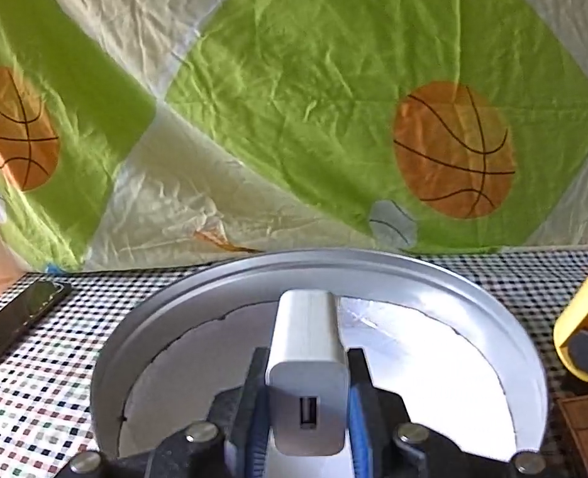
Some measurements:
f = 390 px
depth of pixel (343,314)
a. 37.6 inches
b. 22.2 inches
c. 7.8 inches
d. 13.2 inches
d. 13.2 inches
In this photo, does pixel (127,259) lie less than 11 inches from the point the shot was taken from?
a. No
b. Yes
a. No
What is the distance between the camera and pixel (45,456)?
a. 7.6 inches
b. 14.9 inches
a. 7.6 inches
